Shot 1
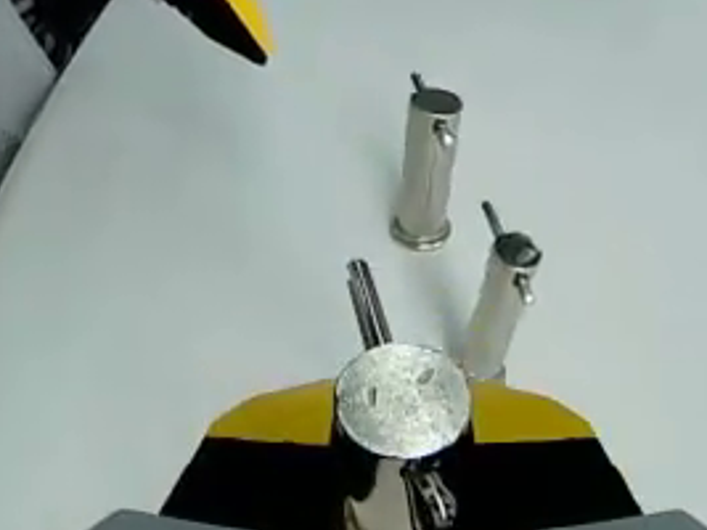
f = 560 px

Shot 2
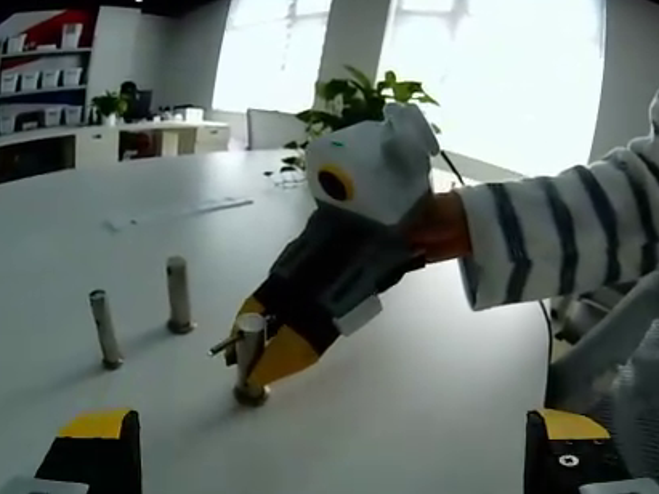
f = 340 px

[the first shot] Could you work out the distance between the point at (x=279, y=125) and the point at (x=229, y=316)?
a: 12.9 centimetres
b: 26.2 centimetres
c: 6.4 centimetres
a: 12.9 centimetres
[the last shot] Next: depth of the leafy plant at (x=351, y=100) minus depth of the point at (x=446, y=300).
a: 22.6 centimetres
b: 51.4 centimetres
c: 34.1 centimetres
b: 51.4 centimetres
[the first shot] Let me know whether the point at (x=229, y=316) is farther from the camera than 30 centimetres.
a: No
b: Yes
a: No
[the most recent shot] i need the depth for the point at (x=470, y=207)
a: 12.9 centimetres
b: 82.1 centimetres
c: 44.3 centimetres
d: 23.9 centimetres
d: 23.9 centimetres
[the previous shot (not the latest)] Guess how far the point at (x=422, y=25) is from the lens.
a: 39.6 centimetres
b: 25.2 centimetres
a: 39.6 centimetres
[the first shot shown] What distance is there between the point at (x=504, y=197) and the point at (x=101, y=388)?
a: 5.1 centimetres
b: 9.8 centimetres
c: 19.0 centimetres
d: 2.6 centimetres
c: 19.0 centimetres
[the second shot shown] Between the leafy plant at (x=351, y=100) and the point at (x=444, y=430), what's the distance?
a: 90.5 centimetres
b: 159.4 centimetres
a: 90.5 centimetres
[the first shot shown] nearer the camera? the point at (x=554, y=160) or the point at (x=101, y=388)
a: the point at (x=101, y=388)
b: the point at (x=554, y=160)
a: the point at (x=101, y=388)
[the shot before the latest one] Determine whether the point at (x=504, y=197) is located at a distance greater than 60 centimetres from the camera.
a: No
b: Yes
a: No
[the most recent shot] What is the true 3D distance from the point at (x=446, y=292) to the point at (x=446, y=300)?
2.5 centimetres
